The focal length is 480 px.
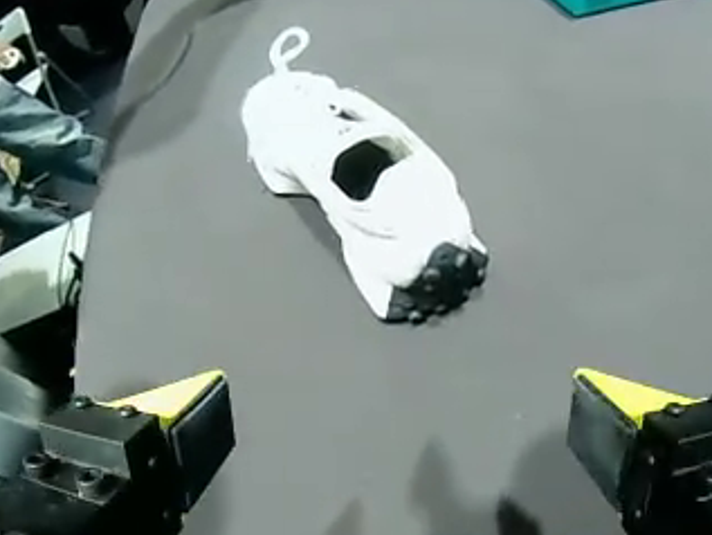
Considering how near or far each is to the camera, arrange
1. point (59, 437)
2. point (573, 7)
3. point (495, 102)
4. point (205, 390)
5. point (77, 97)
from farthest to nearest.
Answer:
point (77, 97) > point (573, 7) > point (495, 102) > point (205, 390) > point (59, 437)

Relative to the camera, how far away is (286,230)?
1.335ft

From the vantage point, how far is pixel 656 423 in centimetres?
7.2

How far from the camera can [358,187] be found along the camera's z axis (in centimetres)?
32.0

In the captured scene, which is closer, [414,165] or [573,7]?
[414,165]

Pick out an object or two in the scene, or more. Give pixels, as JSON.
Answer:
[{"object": "white shoe", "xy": [358, 194]}]

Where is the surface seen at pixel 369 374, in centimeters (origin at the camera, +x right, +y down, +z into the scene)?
(0.9, 7.4, 32.3)

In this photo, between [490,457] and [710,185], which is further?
[710,185]

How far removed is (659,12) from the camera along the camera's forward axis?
1.453ft

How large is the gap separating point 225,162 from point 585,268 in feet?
1.18

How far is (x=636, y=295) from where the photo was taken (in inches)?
11.62

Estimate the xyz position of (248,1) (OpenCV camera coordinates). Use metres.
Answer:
(-0.189, -0.435, 0.689)

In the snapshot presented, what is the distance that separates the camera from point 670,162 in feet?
1.11

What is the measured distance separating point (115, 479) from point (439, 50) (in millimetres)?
520

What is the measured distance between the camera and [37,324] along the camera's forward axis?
75.5 centimetres

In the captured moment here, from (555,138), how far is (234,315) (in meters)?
0.32

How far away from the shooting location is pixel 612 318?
11.57 inches

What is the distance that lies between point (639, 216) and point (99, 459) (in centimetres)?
37.4
